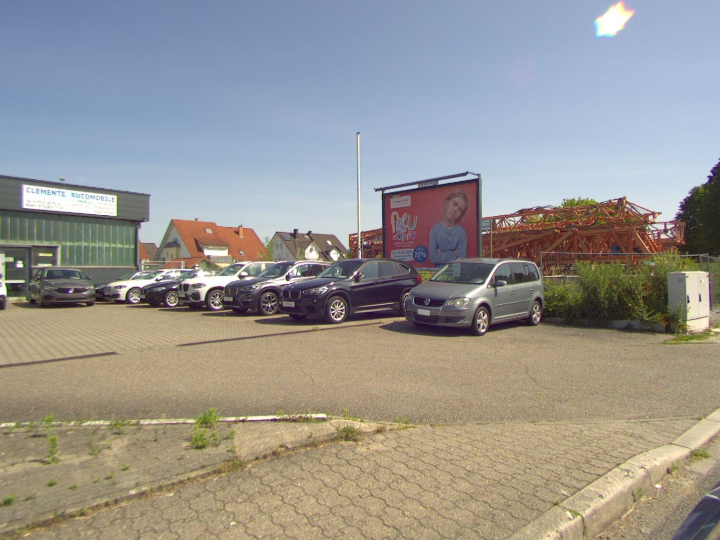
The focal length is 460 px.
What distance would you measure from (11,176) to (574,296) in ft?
74.6

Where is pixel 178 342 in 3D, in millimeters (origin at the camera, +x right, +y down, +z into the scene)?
(-3218, 1237, 8130)

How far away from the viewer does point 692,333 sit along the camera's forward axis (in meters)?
10.2

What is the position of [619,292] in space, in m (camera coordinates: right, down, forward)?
(6.43, 0.54, 11.63)

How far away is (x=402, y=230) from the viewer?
16.1 meters

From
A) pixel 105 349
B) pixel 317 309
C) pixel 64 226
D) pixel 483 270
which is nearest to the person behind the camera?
pixel 105 349

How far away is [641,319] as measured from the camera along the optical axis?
1143cm

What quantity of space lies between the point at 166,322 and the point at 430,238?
845 centimetres

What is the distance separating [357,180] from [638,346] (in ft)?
35.2

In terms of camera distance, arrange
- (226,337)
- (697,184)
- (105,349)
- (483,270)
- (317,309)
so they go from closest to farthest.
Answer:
1. (105,349)
2. (226,337)
3. (317,309)
4. (483,270)
5. (697,184)

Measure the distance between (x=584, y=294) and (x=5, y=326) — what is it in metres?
14.3

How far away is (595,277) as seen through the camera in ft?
39.6

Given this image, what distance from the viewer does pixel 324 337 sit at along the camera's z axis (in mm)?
8738

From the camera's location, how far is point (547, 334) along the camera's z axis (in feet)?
32.9

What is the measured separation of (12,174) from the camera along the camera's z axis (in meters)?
19.9

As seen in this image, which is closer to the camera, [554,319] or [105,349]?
[105,349]

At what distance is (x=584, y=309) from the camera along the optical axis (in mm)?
12437

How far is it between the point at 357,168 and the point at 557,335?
9484 millimetres

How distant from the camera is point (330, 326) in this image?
10343mm

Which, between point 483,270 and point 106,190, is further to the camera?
point 106,190

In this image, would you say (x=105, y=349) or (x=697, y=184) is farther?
(x=697, y=184)

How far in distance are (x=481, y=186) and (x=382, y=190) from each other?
378 centimetres

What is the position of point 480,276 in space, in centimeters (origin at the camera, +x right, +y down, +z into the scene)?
(324, 16, 1253)
